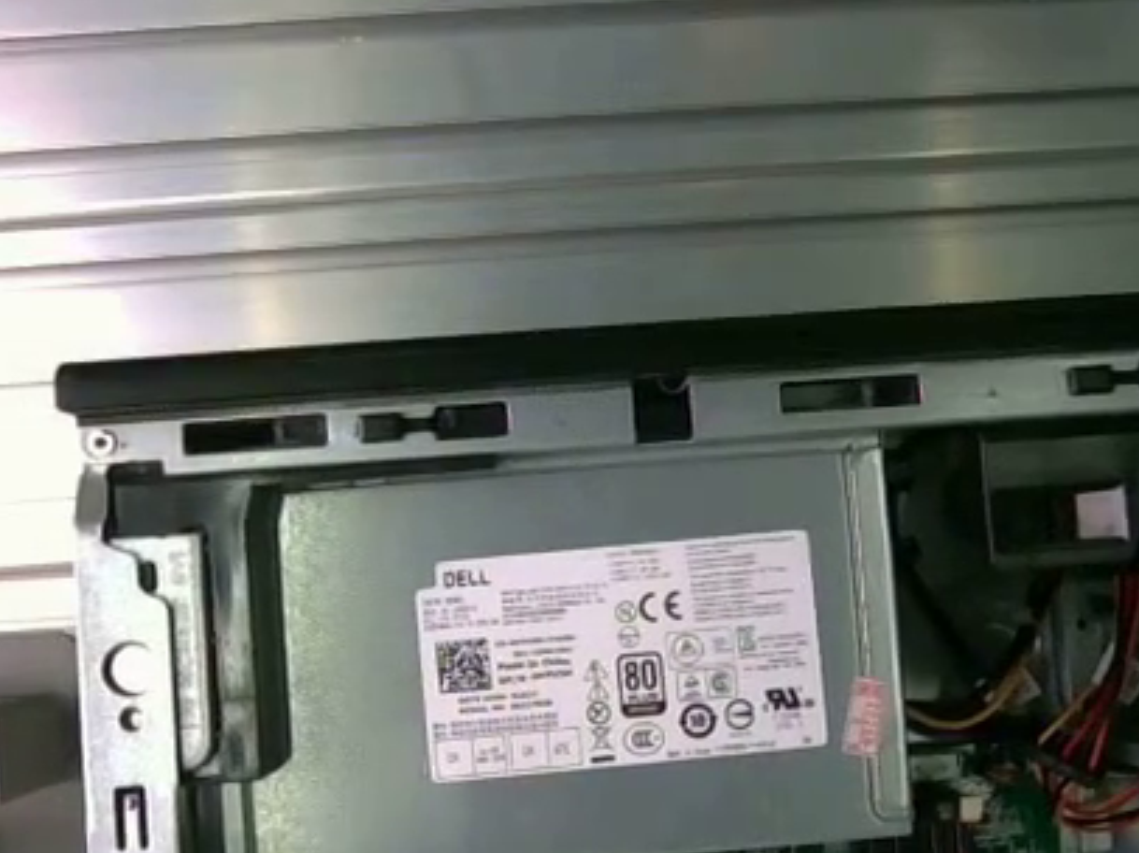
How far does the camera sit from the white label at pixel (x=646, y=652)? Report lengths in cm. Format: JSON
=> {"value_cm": 21.7}
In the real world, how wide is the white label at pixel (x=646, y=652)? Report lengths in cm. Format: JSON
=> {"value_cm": 4.2}
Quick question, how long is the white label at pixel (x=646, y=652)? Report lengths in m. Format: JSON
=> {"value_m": 0.077}
